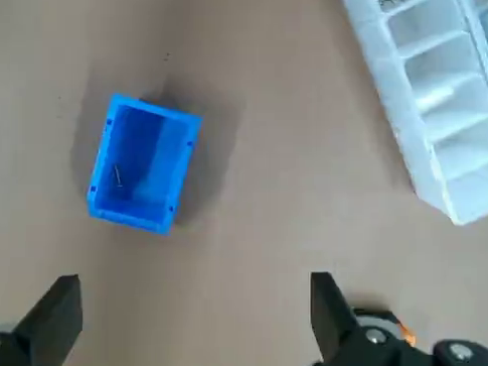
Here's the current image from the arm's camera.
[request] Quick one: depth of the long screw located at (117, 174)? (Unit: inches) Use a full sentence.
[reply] The estimated depth of the long screw located at (117, 174) from the camera is 22.1 in.
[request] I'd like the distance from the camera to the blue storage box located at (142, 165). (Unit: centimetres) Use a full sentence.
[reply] The z-distance from the camera to the blue storage box located at (142, 165) is 57.0 cm.
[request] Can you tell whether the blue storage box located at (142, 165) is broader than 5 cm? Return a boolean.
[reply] True
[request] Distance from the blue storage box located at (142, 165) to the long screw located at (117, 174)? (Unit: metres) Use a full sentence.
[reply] The long screw located at (117, 174) and the blue storage box located at (142, 165) sit about 0.038 m from each other.
